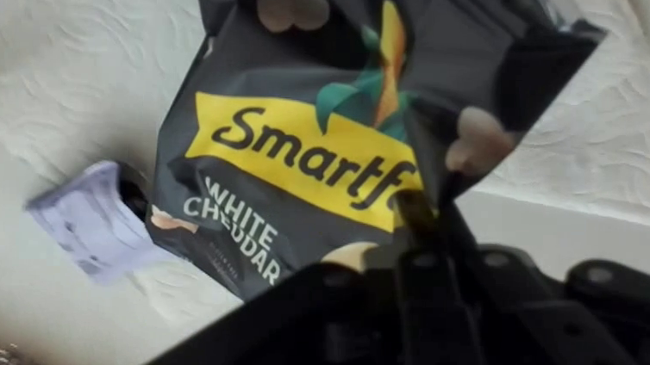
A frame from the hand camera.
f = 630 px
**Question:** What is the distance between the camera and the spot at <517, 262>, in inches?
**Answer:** approximately 5.1 in

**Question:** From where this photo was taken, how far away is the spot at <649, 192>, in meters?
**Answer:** approximately 0.313 m

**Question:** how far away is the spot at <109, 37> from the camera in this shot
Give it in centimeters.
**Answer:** approximately 29.0 cm

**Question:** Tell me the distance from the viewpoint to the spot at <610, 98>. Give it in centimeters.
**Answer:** approximately 29.2 cm

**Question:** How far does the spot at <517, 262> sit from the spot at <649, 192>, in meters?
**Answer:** approximately 0.220 m

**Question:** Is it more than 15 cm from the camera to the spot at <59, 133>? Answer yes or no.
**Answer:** yes

